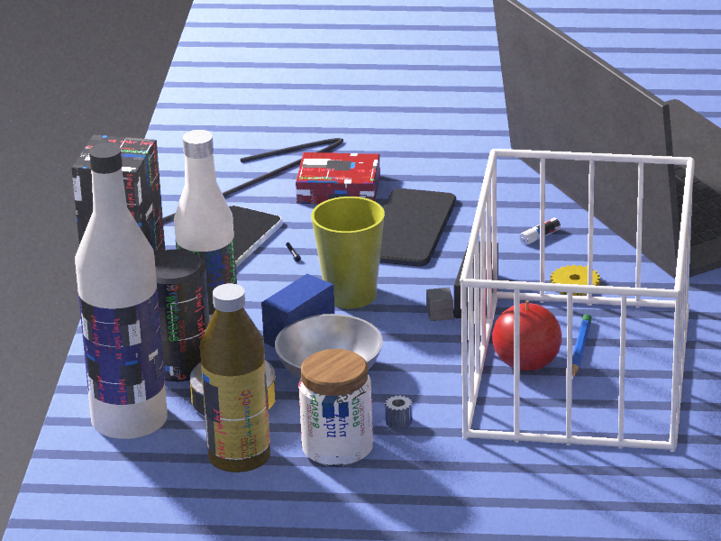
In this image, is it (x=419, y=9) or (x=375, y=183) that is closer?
(x=375, y=183)

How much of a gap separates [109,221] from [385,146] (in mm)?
674

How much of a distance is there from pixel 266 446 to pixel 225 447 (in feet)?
0.139

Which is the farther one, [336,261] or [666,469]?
[336,261]

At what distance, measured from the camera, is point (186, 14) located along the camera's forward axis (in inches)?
191.73

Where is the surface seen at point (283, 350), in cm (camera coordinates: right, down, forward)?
(-7.8, 8.1, 266.9)

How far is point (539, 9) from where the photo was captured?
340.8cm

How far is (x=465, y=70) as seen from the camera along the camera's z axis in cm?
326.1

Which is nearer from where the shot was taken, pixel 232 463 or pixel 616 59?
pixel 232 463

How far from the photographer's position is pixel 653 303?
2.760 meters

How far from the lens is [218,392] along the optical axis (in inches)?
97.92

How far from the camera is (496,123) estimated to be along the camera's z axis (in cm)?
313.6

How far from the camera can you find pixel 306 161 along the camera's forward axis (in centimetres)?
300.8

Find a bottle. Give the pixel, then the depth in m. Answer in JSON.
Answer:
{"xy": [234, 385], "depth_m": 2.479}

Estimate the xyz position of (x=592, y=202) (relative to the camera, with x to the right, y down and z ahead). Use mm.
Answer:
(239, -70, 2710)

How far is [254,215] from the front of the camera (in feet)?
9.668

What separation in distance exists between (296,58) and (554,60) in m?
0.524

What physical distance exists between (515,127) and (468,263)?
0.558 m
